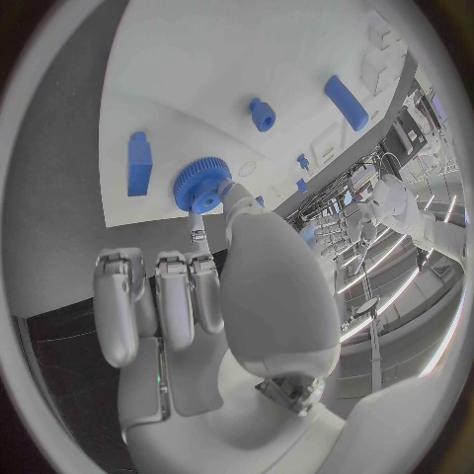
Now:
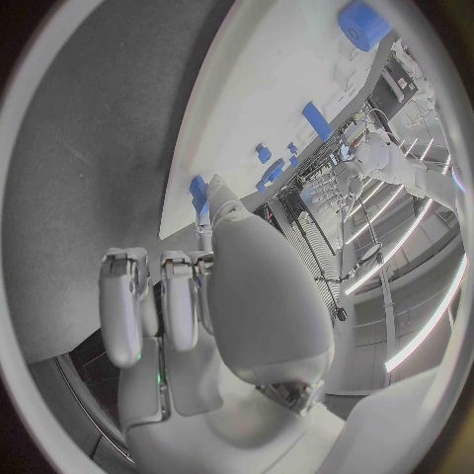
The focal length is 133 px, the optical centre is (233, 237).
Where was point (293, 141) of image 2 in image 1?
[305, 153]
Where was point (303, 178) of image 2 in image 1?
[305, 216]
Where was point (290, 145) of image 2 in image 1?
[301, 157]
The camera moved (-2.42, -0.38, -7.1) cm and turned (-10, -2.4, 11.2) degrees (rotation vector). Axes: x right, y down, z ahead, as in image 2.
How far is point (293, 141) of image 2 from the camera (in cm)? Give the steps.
Same point in image 1: (305, 153)
Lens distortion: too large to triangulate
Depth ~ 22.4 cm
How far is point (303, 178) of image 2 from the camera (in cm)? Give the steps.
Same point in image 1: (305, 216)
Lens distortion: too large to triangulate
Depth ~ 74.4 cm
